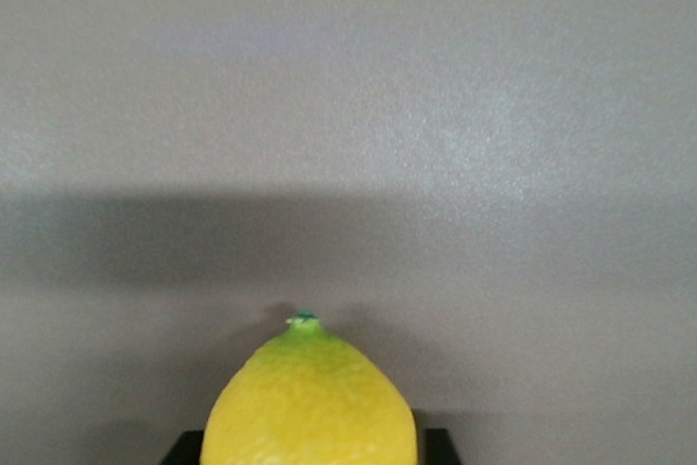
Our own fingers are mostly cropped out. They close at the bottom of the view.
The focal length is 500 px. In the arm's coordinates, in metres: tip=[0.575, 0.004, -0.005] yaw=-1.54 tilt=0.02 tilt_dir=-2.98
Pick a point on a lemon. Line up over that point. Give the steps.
Lemon: at (308, 432)
Where the gripper would land: (316, 446)
Gap right in the picture ≈ 0.002 m
Gap up in the picture ≈ 0.029 m
Picture right, in the arm's axes = (cos(yaw), sin(yaw)) = (cos(-1.54), sin(-1.54)) = (0.031, -1.000)
Picture up, in the arm's axes = (-sin(yaw), cos(yaw)) = (1.000, 0.031)
Move = gap right × picture right + gap up × picture up = 0.002 × (0.031, -1.000) + 0.029 × (1.000, 0.031) = (0.029, -0.001) m
Target = tip + move = (0.575, 0.004) + (0.029, -0.001) = (0.604, 0.003) m
Distance to move = √(0.029² + (-0.001)²) = 0.029 m
Already lined up (within 0.02 m)? 0.029 ≥ 0.02, so no
